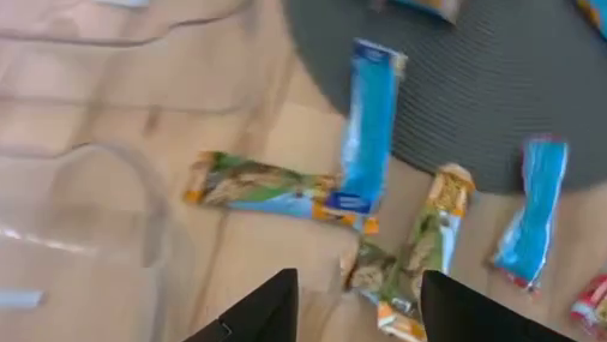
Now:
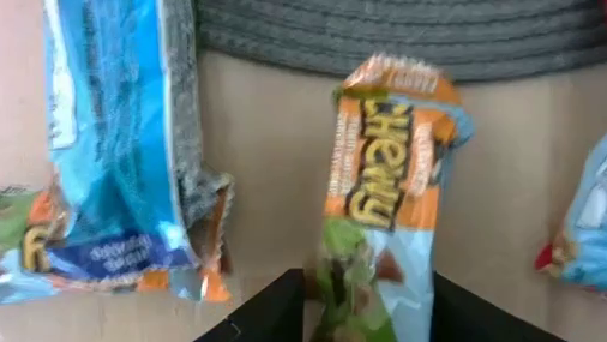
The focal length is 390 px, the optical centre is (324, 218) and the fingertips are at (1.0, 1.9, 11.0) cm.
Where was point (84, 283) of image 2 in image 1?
[327, 208]
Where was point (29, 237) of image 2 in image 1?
[316, 187]
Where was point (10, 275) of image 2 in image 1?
[304, 197]
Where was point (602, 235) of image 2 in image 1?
[509, 246]
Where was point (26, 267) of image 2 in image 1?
[312, 196]
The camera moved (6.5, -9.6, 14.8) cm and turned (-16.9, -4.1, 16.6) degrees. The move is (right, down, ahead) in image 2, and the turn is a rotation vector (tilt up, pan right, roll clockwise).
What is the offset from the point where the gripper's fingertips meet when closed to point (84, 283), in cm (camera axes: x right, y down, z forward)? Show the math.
Match in image 1: (327, 208)
Lens distortion: small
Without the rotation = (327, 208) rotated by (16.9, 4.1, -16.6) degrees = (335, 85)
Parallax in x = 335 - 84 = 251 px
Pixels from centre = 335 - 324 = 11 px
Depth = (focal length * move right - pixels from centre * move ahead) / parallax = (390 * 6.5 - 11 * 14.8) / 251 = (2535 - 162.8) / 251 = 2372.2 / 251 = 9.5 cm
Right of the camera = (x - centre x) * depth / focal length = (84 - 324) * 9.5 / 390 = -5.8 cm
Down from the camera = (y - centre y) * depth / focal length = (283 - 218) * 9.5 / 390 = 1.6 cm
Offset = (right, down, depth) - fingertips = (-5.8, 1.6, 9.5) - (1.0, 1.9, 11.0) = (-6.8, -0.3, -1.5) cm
Would the fingertips close on that exact spot? no
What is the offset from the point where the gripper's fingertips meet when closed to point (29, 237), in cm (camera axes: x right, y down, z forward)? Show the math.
Match in image 1: (316, 187)
Lens distortion: small
Without the rotation = (316, 187) rotated by (16.9, 4.1, -16.6) degrees = (318, 66)
Parallax in x = 318 - 29 = 289 px
Pixels from centre = 318 - 324 = -6 px
Depth = (focal length * move right - pixels from centre * move ahead) / parallax = (390 * 6.5 - (-6) * 14.8) / 289 = (2535 - (-88.8)) / 289 = 2623.8 / 289 = 9.1 cm
Right of the camera = (x - centre x) * depth / focal length = (29 - 324) * 9.1 / 390 = -6.9 cm
Down from the camera = (y - centre y) * depth / focal length = (237 - 218) * 9.1 / 390 = 0.4 cm
Offset = (right, down, depth) - fingertips = (-6.9, 0.4, 9.1) - (1.0, 1.9, 11.0) = (-7.9, -1.5, -1.9) cm
Would the fingertips close on that exact spot? no
